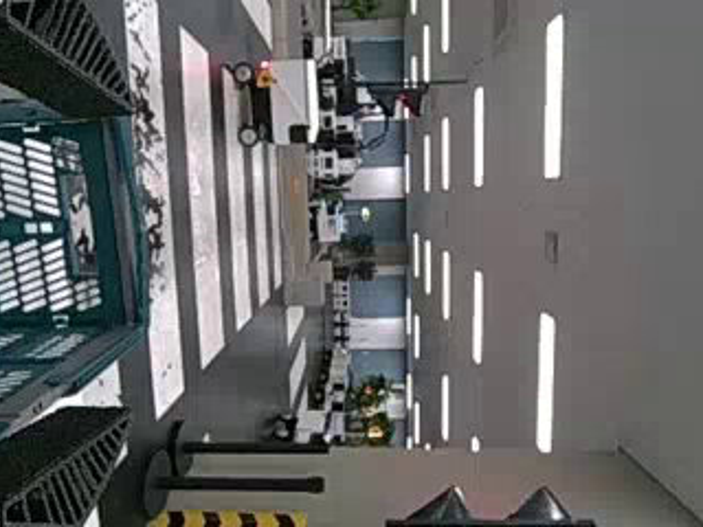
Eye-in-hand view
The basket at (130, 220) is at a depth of 42.1 centimeters.
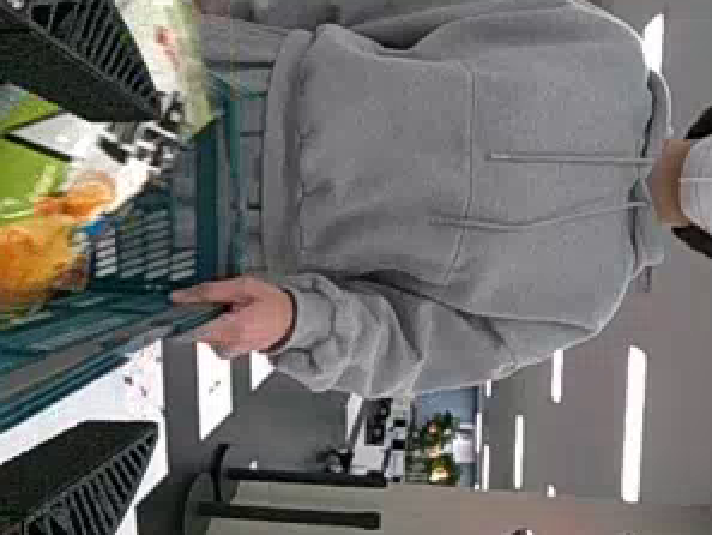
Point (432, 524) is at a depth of 269.7 centimeters.
